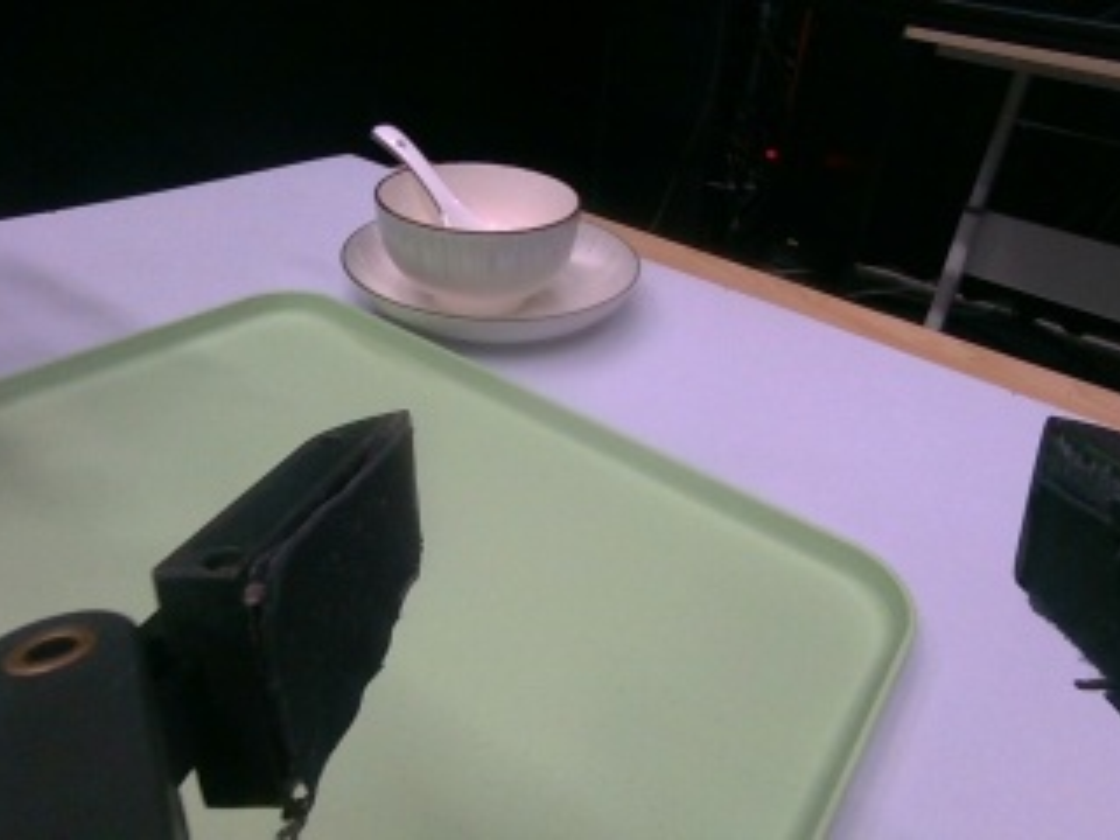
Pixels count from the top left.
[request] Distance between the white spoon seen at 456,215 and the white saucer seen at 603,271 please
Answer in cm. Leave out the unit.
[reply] 9.5
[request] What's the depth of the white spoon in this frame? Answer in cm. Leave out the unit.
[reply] 45.4
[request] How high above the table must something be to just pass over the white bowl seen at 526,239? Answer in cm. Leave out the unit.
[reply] 7.1
